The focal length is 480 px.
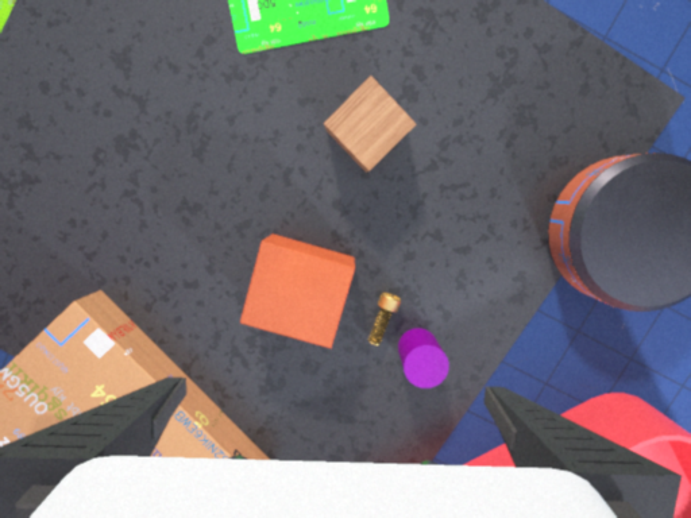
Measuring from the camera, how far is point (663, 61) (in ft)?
0.889

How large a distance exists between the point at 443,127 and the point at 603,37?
102 mm

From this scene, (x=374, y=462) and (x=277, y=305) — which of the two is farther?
(x=374, y=462)

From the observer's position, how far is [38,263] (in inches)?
11.34

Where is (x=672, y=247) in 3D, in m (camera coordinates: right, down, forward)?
(0.172, -0.006, 0.251)

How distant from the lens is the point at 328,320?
252mm

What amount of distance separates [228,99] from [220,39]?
0.032 m

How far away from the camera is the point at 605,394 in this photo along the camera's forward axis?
29.9cm

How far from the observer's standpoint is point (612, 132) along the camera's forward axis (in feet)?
0.906

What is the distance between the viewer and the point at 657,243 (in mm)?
250

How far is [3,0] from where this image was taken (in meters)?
1.056

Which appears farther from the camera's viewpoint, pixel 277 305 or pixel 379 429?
pixel 379 429

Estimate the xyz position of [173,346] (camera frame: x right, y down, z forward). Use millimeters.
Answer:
(-107, 54, 295)

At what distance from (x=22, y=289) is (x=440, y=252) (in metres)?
0.255

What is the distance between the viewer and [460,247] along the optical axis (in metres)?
0.286

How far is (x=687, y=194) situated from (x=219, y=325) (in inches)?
10.60

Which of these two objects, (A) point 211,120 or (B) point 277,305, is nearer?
(B) point 277,305

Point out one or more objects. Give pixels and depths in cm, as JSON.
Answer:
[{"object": "block", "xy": [298, 290], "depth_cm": 25.0}, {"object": "bolt", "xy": [383, 316], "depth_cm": 28.2}, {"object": "box", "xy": [104, 370], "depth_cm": 26.6}, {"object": "cylinder", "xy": [423, 358], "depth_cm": 26.3}, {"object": "can", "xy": [626, 231], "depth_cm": 24.9}]
